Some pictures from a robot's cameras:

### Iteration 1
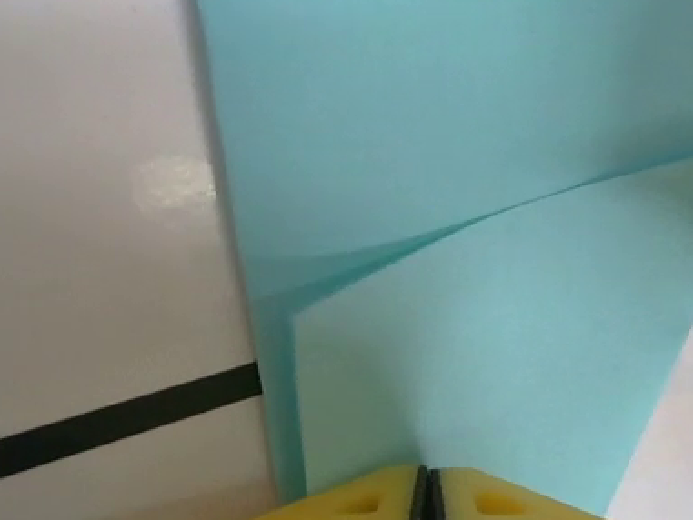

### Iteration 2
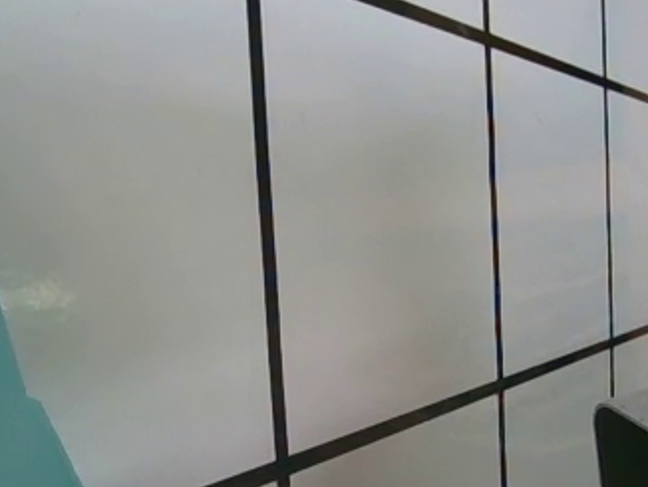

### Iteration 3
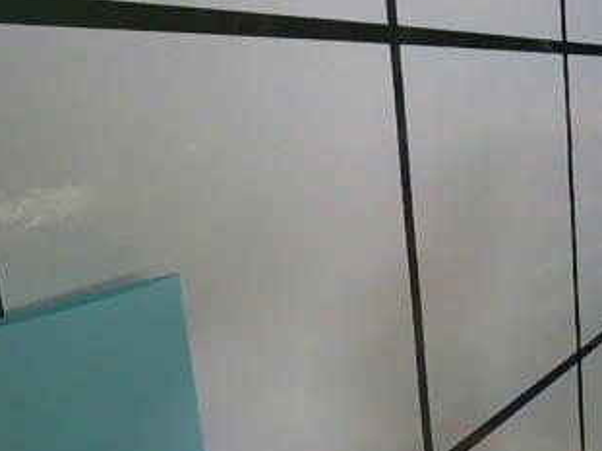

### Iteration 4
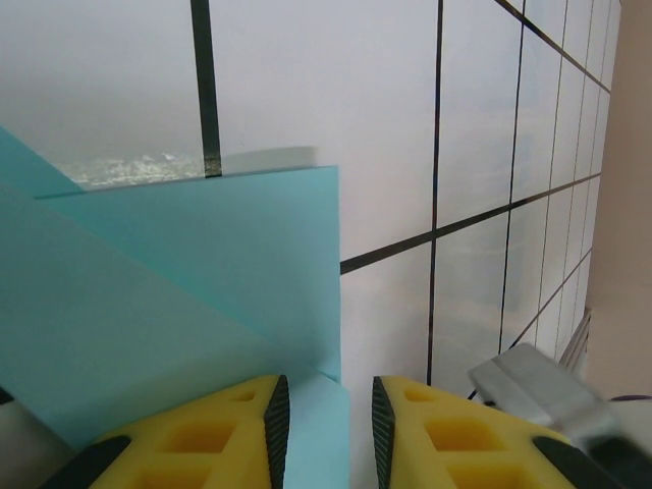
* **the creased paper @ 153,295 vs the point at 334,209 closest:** The creased paper @ 153,295
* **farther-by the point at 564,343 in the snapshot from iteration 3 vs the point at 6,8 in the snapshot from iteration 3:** 14.5 centimetres
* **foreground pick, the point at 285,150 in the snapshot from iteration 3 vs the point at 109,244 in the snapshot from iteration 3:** The point at 109,244 in the snapshot from iteration 3
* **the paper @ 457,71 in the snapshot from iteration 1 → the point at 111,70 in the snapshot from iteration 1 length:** 4.2 centimetres
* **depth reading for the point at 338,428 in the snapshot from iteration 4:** 12.3 centimetres
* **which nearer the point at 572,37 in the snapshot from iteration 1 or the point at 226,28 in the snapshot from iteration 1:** The point at 226,28 in the snapshot from iteration 1
